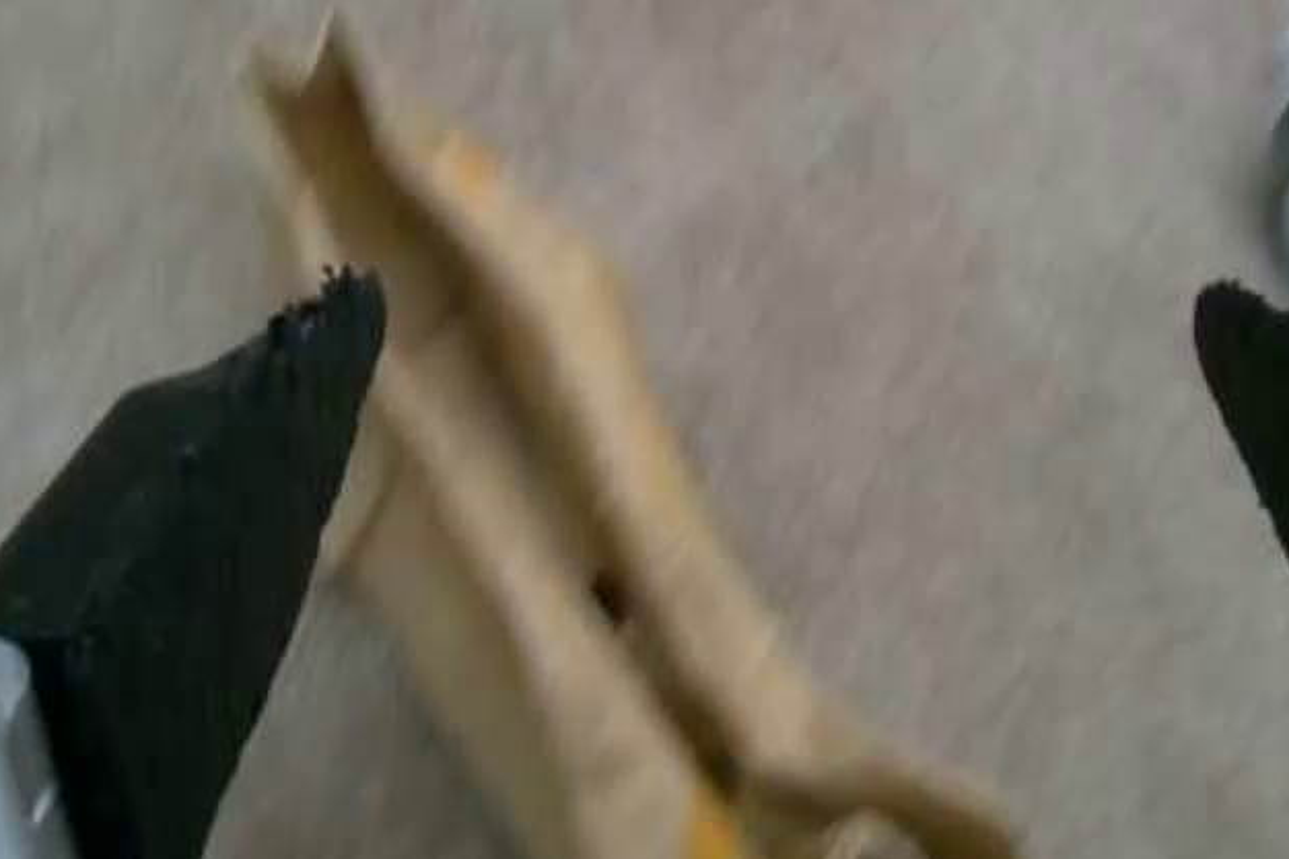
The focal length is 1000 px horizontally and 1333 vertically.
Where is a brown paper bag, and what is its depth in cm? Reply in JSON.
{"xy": [589, 497], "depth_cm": 19.8}
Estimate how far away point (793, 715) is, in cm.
19.7
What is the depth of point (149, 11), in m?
0.256
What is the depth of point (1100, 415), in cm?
36.7
